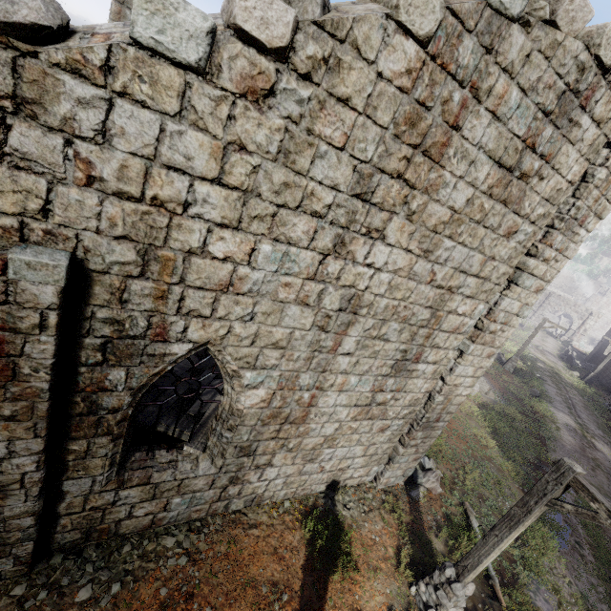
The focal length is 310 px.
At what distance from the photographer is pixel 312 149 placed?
155 inches

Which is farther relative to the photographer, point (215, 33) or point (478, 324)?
point (478, 324)

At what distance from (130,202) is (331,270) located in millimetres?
2970

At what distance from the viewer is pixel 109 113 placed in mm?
2969

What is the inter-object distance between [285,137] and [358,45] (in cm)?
130

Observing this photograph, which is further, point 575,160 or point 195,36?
point 575,160

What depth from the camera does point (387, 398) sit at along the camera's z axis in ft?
25.3

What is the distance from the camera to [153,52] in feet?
9.40

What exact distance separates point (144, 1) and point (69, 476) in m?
6.41

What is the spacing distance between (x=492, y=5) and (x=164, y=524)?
10.5 m

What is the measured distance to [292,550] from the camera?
7.02 metres

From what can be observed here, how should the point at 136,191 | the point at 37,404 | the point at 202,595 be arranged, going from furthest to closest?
the point at 202,595
the point at 37,404
the point at 136,191

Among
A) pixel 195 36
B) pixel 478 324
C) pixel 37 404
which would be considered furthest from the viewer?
pixel 478 324

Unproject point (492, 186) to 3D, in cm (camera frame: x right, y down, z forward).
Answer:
(336, -214, 550)

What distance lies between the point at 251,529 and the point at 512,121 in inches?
382

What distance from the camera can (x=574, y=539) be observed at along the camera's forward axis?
34.1 feet

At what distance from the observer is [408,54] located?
380cm

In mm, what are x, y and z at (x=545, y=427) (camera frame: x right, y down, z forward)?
(13619, 6904, 17328)

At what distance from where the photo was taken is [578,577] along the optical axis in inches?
358

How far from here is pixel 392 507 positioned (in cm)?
902

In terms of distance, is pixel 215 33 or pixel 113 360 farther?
pixel 113 360

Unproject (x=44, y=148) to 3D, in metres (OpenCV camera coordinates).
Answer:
(-2.49, -1.49, 2.91)

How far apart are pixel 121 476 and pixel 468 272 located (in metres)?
7.88
